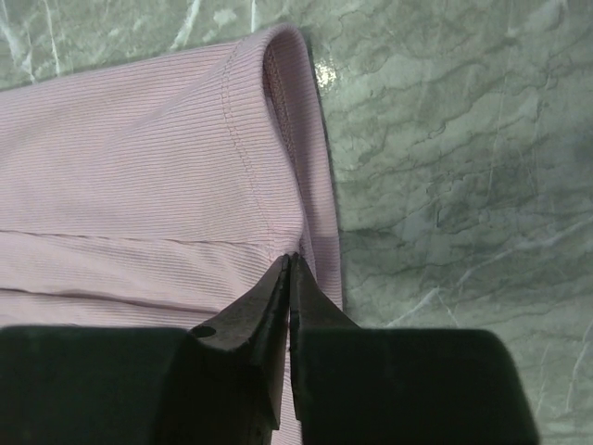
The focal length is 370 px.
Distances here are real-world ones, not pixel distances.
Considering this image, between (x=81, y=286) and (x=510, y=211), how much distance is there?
21.9 cm

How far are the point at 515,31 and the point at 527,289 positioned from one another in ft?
0.297

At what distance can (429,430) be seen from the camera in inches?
1.12

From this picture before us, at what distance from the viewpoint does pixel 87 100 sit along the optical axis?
160 mm

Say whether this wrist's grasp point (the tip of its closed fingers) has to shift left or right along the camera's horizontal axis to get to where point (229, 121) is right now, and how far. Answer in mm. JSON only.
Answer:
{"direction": "left", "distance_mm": 23}

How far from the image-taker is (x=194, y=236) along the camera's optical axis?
173mm

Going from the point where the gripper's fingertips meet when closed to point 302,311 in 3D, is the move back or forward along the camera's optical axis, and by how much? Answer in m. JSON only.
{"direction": "back", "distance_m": 0.060}

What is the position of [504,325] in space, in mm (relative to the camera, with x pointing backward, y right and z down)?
(-145, 80, 42)

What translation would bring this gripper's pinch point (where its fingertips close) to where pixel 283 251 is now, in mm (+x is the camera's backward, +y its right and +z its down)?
(-8, -4, -5)

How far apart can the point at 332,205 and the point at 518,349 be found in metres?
0.096

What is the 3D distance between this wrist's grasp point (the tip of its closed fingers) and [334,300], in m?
0.028

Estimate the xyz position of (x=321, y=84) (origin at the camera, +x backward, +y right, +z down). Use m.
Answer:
(-0.133, 0.006, -0.050)

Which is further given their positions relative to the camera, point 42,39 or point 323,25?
point 42,39

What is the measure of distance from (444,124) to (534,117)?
0.027 m

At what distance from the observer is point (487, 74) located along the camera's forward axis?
116 millimetres

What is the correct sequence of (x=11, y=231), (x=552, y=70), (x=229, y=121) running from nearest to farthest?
(x=552, y=70) < (x=229, y=121) < (x=11, y=231)

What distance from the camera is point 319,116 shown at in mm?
136

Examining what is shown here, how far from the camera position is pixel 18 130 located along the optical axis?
176mm

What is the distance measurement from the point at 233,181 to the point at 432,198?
79mm

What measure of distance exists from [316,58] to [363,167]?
0.043 meters

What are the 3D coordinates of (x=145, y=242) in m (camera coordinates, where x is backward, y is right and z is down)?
(-0.185, -0.081, 0.011)

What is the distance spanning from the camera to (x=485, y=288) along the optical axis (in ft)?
0.465

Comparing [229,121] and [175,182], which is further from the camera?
[175,182]

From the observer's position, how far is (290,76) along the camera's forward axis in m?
0.132

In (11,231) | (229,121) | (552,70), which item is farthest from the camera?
(11,231)

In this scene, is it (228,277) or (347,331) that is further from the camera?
(228,277)

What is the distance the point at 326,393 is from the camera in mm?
30
